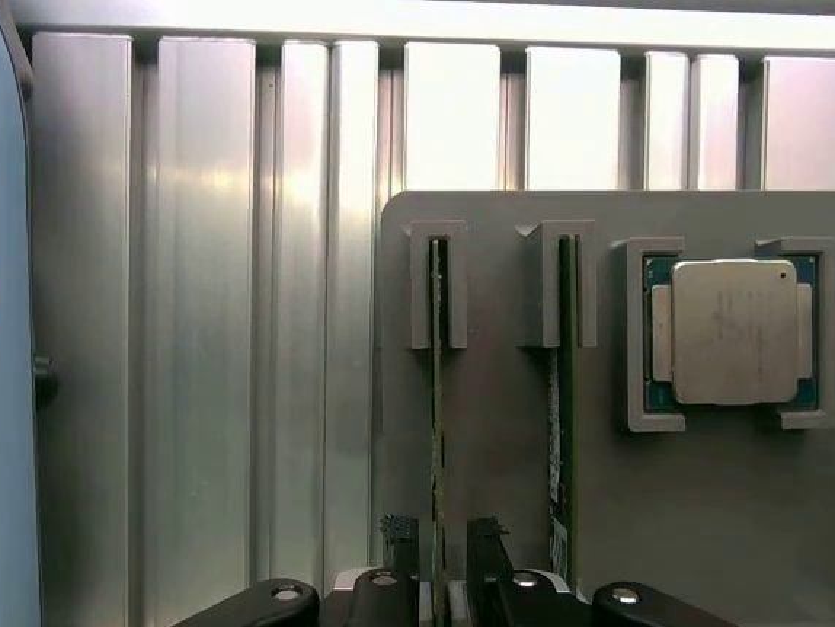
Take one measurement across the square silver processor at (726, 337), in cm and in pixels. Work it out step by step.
Physical size ≈ 4.3 cm
Endpoints: (726, 261), (726, 405)
Apparent size = 405 - 261 = 144 px
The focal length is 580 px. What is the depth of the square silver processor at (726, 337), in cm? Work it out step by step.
Distance = focal length × physical size / apparent size = 580 × 4.3 / 144 = 17.3 cm
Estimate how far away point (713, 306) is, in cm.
16.8
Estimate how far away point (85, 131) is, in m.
0.183
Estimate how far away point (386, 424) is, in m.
0.183
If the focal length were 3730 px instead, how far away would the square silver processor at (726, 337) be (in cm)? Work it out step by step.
Distance = focal length × physical size / apparent size = 3730 × 4.3 / 144 = 111.4 cm
